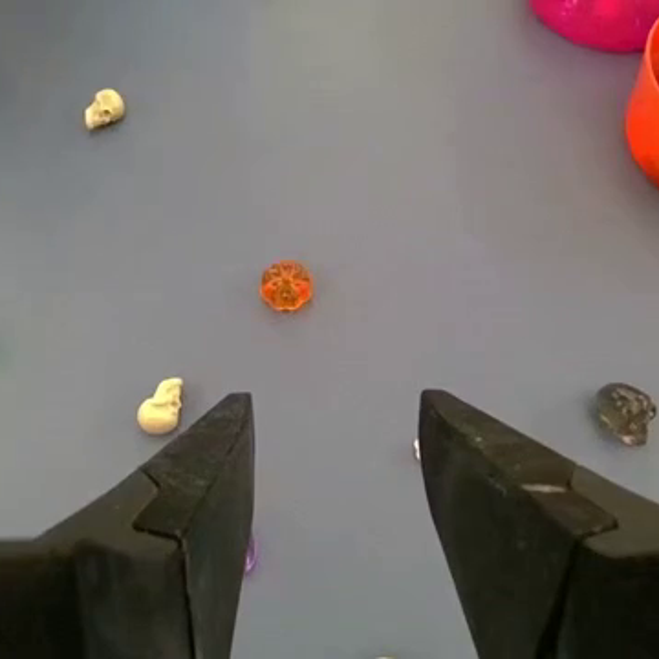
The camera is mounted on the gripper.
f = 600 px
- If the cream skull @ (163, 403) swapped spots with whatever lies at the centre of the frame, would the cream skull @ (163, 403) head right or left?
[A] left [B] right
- B
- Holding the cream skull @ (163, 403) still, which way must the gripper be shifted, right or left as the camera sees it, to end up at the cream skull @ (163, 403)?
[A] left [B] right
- A
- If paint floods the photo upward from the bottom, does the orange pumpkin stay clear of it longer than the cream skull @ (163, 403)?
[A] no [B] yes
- B
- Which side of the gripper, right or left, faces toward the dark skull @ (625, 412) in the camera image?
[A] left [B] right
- B
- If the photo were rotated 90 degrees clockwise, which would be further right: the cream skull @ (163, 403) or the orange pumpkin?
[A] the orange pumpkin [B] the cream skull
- A
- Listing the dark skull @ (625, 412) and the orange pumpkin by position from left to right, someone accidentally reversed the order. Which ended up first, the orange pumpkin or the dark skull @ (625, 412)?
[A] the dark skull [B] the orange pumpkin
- A
